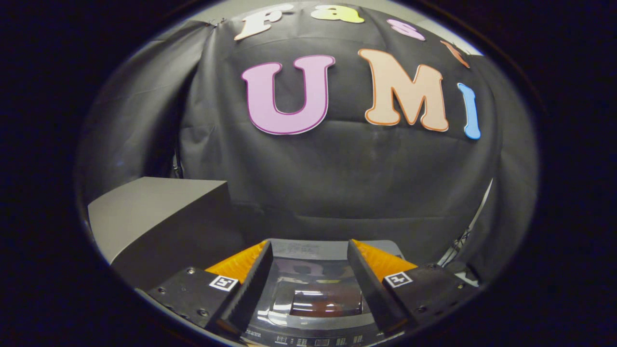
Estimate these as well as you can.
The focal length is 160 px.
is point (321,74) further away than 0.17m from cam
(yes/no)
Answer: Yes.
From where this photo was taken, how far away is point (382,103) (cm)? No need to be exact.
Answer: ~35cm.
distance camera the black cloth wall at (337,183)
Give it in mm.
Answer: ~492mm.
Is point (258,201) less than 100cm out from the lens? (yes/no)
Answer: Yes.
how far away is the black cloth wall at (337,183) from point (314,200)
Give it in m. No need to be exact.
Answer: ~0.11m.
